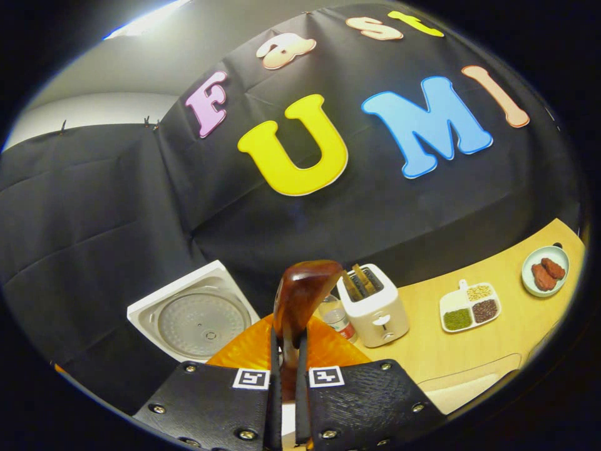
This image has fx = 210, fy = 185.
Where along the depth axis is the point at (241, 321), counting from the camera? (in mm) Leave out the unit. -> 365
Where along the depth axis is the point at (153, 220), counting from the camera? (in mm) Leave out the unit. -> 847
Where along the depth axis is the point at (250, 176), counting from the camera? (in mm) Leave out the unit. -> 688
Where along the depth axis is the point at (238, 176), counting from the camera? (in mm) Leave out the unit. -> 709
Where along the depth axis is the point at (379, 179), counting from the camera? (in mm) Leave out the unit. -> 522
